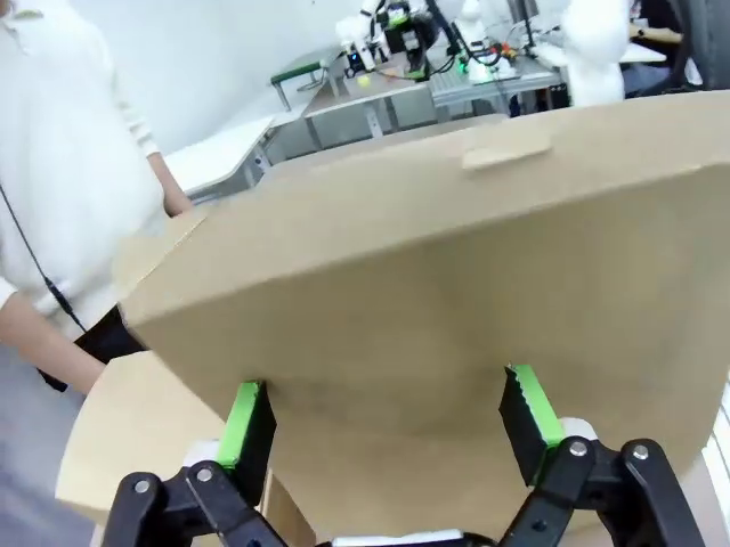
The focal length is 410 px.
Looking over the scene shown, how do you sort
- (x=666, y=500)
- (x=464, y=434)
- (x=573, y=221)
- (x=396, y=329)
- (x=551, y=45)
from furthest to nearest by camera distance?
(x=551, y=45), (x=464, y=434), (x=396, y=329), (x=573, y=221), (x=666, y=500)

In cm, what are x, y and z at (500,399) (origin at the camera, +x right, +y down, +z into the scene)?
(4.8, 4.2, 13.6)

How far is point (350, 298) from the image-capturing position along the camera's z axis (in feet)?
0.37

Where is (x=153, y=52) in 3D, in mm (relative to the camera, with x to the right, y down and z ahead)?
(-1202, -1290, 1891)

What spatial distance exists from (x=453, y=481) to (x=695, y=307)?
0.12 m

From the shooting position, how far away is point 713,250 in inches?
4.04

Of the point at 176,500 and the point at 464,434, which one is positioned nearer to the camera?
the point at 176,500

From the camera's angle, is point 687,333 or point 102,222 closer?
point 687,333

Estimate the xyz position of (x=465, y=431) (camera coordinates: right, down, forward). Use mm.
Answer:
(38, 57, 144)

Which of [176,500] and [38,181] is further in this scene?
[38,181]

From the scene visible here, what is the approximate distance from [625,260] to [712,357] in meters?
0.09

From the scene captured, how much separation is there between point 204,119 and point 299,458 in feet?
8.71

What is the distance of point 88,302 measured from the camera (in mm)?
525

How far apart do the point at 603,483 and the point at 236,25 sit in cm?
352.1

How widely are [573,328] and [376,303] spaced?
0.06 meters

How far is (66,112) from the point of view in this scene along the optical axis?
45.4 cm

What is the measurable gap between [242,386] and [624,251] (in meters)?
0.13

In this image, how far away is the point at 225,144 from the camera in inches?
53.95

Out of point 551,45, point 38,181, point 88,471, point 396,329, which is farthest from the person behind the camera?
point 551,45

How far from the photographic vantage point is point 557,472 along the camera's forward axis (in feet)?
0.27

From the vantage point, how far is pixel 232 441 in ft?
0.34

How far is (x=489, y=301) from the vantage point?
11.3cm

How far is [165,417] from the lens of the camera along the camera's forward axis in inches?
11.88
